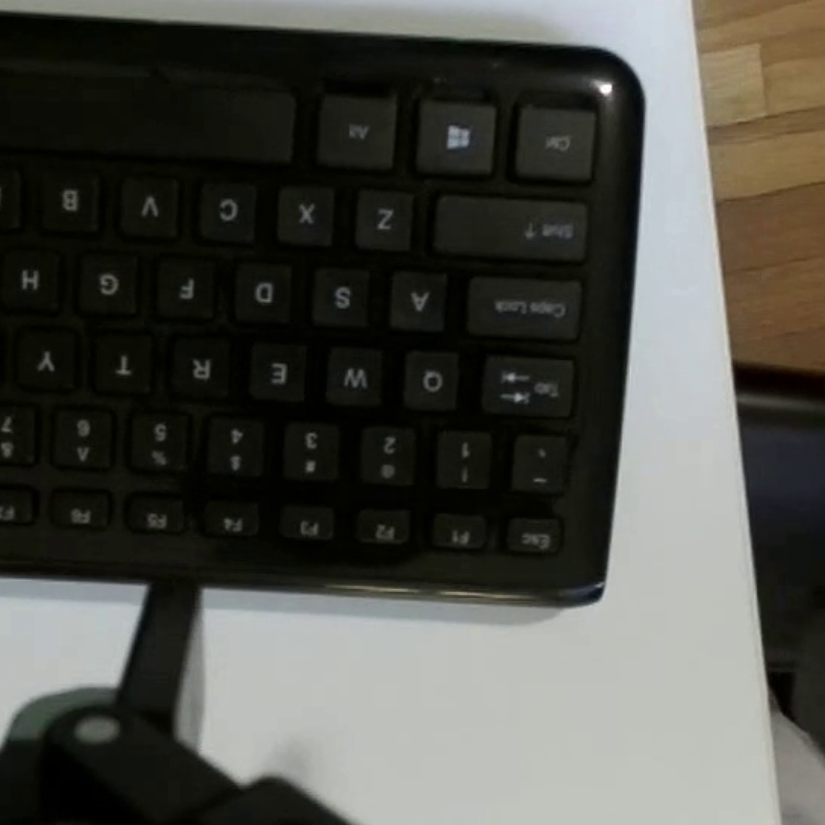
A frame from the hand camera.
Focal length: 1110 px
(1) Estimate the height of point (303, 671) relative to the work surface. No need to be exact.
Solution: 0.00 m
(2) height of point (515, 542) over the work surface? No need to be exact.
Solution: 0.02 m
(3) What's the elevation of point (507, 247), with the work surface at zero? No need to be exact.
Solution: 0.02 m
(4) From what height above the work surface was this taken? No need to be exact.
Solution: 0.29 m
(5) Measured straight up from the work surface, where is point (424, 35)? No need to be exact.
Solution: 0.00 m
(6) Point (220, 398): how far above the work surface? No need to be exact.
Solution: 0.02 m
